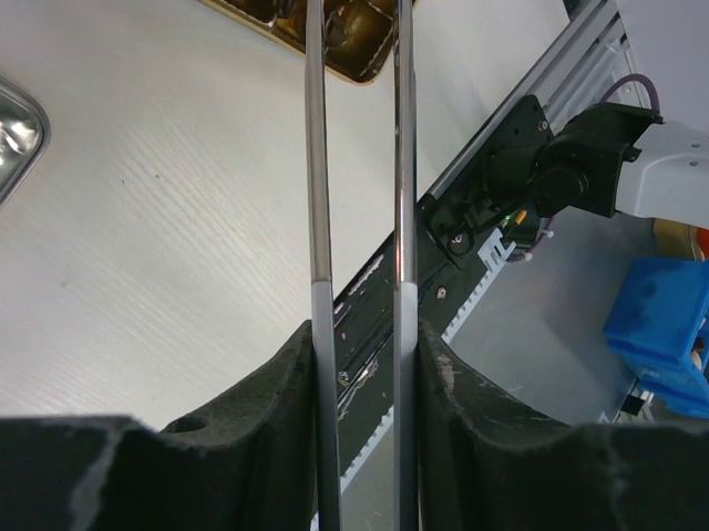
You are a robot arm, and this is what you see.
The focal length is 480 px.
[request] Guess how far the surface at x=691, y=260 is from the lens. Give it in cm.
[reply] 60.9
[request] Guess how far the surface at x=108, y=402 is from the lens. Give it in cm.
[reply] 31.1
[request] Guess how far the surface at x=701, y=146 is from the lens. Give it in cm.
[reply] 32.5
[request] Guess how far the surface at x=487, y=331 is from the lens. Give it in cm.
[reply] 51.2
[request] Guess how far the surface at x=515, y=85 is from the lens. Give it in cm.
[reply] 49.6
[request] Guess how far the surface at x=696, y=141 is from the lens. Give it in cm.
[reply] 33.2
